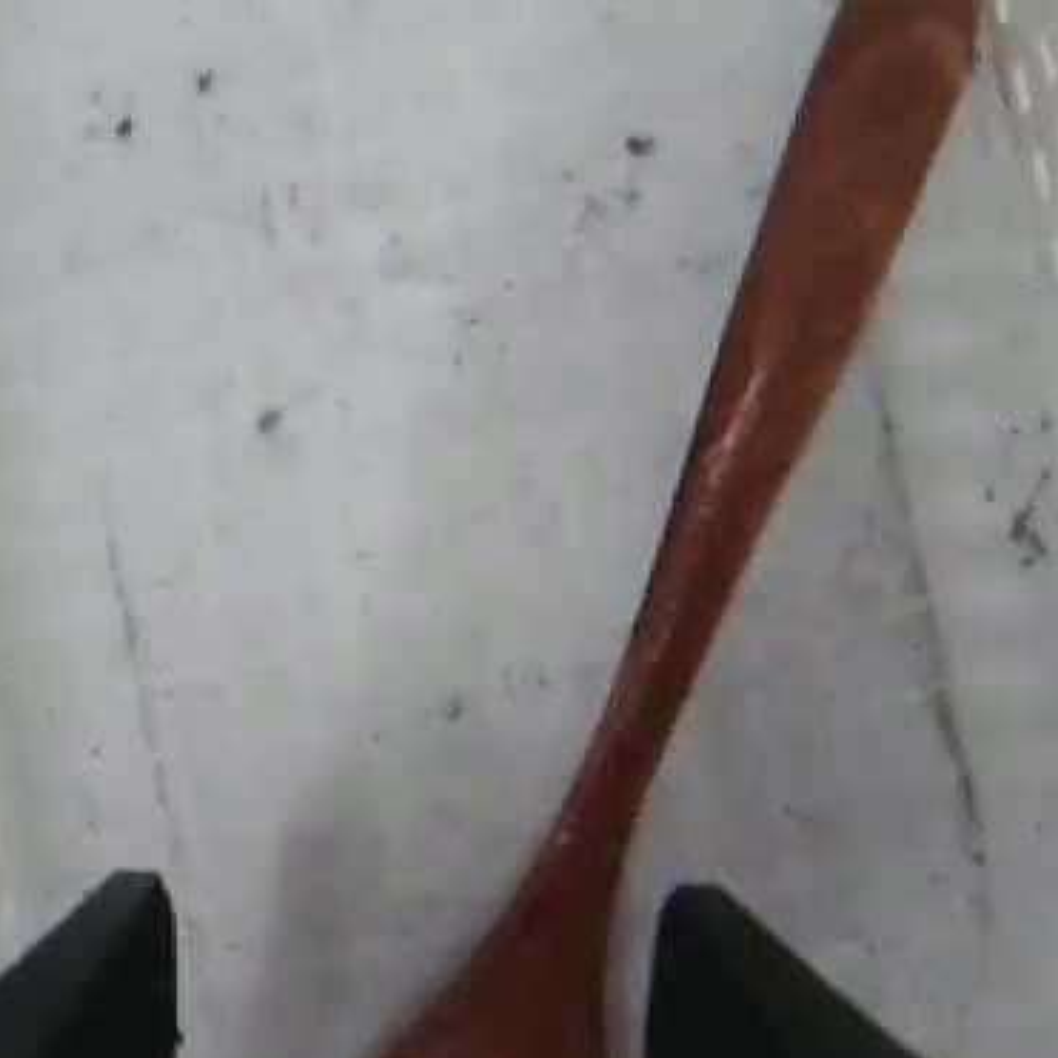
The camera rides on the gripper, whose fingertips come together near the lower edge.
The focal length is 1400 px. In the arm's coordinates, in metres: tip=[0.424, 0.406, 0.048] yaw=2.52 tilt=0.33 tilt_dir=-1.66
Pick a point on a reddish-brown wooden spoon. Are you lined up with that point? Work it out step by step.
Reddish-brown wooden spoon: pixel (560, 936)
Where the gripper would land: (445, 893)
Error right in the image ≈ 0.013 m
Error up in the image ≈ -0.003 m
Image right, in the arm's axes = (cos(yaw), sin(yaw)) = (cos(2.52), sin(2.52)) = (-0.813, 0.582)
Image up, in the arm's axes = (-sin(yaw), cos(yaw)) = (-0.582, -0.813)
Move = error right * image right + error up * image up = 0.013 * (-0.813, 0.582) + (-0.003) * (-0.582, -0.813) = (-0.009, 0.010) m
New position = tip + move = (0.424, 0.406) + (-0.009, 0.010) = (0.415, 0.416) m
Distance to move = sqrt((-0.009)^2 + 0.010^2) = 0.013 m
Lined up (within 0.02 m)? 0.013 < 0.02, so yes
